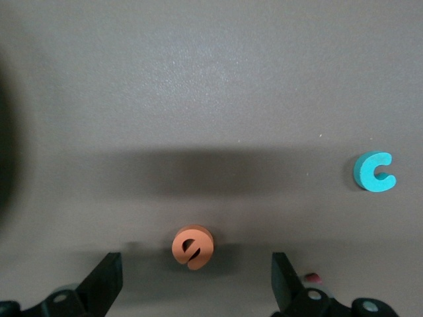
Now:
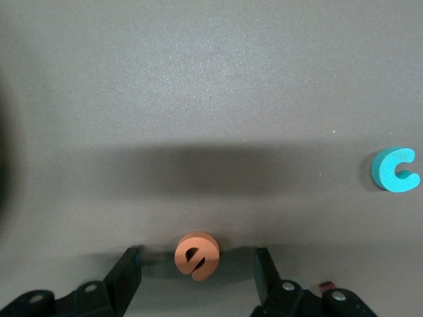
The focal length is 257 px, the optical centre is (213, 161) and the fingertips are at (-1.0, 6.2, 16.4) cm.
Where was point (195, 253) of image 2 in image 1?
[191, 244]
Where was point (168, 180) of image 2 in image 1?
[168, 176]
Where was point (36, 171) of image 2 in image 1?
[44, 164]
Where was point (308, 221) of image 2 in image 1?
[296, 217]
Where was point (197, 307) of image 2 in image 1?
[192, 295]
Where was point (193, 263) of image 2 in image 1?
[189, 253]
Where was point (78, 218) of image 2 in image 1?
[81, 210]
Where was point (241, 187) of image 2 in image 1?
[235, 185]
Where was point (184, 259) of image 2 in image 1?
[180, 249]
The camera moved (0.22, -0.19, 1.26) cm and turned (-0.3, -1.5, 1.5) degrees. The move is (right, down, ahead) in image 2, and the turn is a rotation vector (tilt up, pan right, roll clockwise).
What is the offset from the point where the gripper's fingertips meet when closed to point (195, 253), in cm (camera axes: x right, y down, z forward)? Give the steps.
Same point in image 1: (191, 244)
Lens distortion: small
Without the rotation = (191, 244) rotated by (0.3, 1.5, -1.5) degrees = (200, 243)
Shift in y = 243 − 253 = -10 px
Pixels from centre = 243 − 161 = 82 px
Depth = (focal length × move down − pixels from centre × move ahead) / shift = (257 × (-0.19) − 82 × 1.26) / (-10) = (-48.83 − 103.32) / (-10) = -152.15 / (-10) = 15.2 cm
Right of the camera = (x − centre x) × depth / focal length = (195 − 213) × 15.2 / 257 = -1.1 cm
Down from the camera = (y − centre y) × depth / focal length = (253 − 161) × 15.2 / 257 = 5.4 cm
Offset = (right, down, depth) − fingertips = (-1.1, 5.4, 15.2) − (-1.0, 6.2, 16.4) = (-0.1, -0.8, -1.2) cm
Between the fingers? yes
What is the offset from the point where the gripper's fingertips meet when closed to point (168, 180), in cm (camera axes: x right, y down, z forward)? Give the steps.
Same point in image 1: (168, 176)
Lens distortion: small
Without the rotation = (168, 176) rotated by (0.3, 1.5, -1.5) degrees = (175, 176)
Shift in x = 175 − 168 = 7 px, too small to triangulate
Depth by eye ≈ 14.6 cm
Right of the camera = (x − centre x) × depth / focal length = (168 − 213) × 14.6 / 257 = -2.6 cm
Down from the camera = (y − centre y) × depth / focal length = (180 − 161) × 14.6 / 257 = 1.1 cm
Offset = (right, down, depth) − fingertips = (-2.6, 1.1, 14.6) − (-1.0, 6.2, 16.4) = (-1.6, -5.1, -1.8) cm
Between the fingers? no
